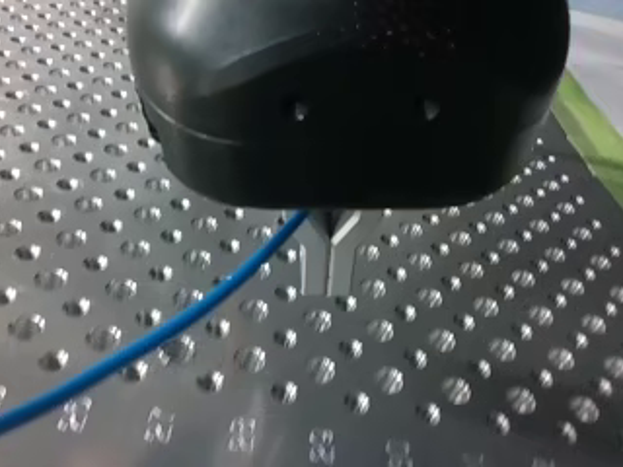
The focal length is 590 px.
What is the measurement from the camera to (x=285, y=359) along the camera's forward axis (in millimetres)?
166

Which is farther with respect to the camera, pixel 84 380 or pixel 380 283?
pixel 380 283

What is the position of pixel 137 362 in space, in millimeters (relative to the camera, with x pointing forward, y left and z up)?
(153, 46, -34)

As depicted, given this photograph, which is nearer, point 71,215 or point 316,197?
point 316,197

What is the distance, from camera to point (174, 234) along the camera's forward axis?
0.201m

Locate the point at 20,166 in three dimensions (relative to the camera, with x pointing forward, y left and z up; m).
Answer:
(0.211, 0.105, 0.024)

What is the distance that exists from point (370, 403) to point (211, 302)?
0.176 ft

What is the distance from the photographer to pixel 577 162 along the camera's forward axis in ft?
1.071

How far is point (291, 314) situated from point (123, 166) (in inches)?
3.73

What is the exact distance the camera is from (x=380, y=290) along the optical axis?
0.657ft

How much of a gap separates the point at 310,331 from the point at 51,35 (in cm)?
23.3

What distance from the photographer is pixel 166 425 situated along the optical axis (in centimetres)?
14.0

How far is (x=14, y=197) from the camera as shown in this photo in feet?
0.643

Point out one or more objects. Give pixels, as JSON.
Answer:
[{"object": "blue cable", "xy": [156, 337]}]

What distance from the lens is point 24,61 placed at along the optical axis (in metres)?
0.279

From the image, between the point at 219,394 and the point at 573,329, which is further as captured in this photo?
the point at 573,329

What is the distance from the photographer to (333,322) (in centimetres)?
18.3
